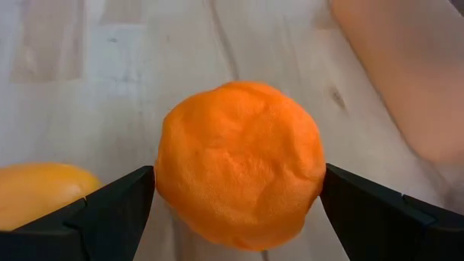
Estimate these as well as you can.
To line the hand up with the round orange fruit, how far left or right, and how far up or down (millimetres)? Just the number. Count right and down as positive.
-2, -16
